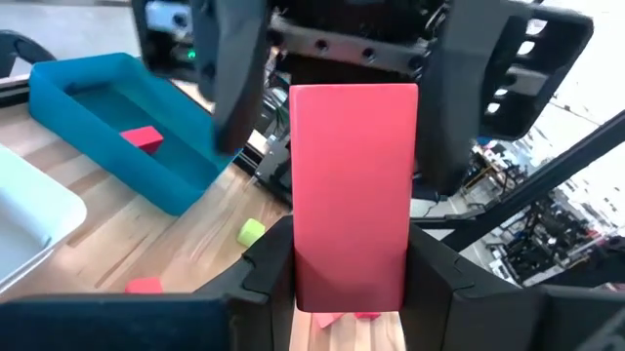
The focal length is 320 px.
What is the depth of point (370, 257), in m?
0.084
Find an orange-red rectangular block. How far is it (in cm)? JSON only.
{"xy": [353, 118], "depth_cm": 7.7}
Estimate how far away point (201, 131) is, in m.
0.568
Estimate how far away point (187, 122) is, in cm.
56.5
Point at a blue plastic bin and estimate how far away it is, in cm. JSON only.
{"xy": [99, 97], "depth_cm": 50.4}
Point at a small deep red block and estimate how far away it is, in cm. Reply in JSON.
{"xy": [144, 286], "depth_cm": 32.4}
